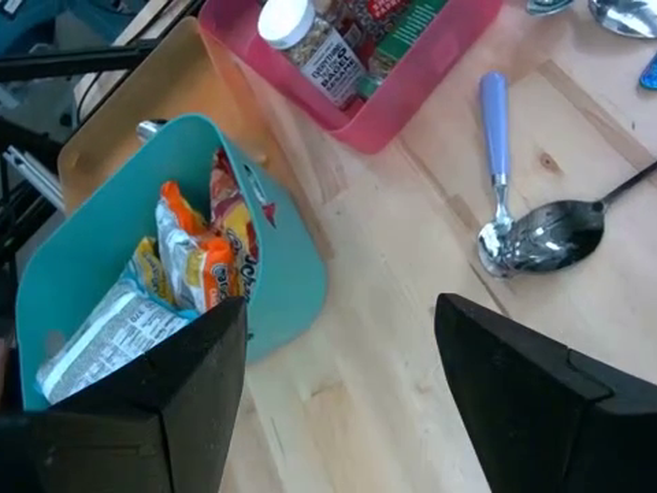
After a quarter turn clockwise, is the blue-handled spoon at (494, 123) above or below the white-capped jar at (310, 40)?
Below.
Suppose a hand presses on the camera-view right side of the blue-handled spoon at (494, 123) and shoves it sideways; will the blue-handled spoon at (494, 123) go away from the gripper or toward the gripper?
Toward the gripper.
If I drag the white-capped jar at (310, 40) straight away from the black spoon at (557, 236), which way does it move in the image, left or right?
Left.
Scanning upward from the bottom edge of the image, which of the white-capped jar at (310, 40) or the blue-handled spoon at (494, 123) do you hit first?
The blue-handled spoon.
